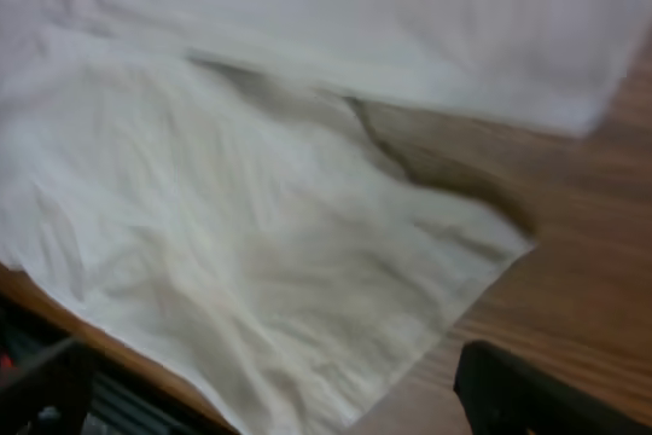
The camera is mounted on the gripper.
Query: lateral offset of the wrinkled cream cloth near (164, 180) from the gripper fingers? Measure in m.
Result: left by 0.087
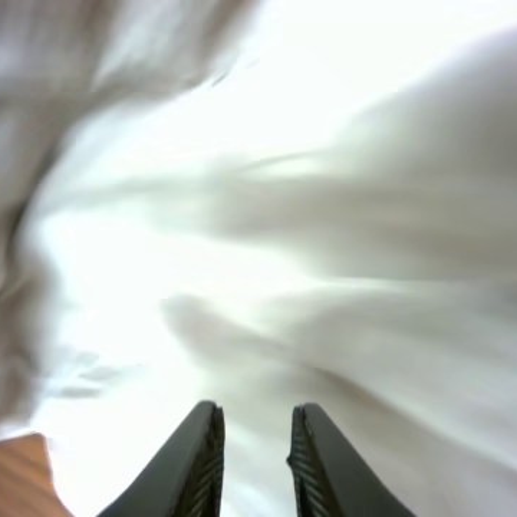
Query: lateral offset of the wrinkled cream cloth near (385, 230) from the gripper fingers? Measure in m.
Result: right by 0.044
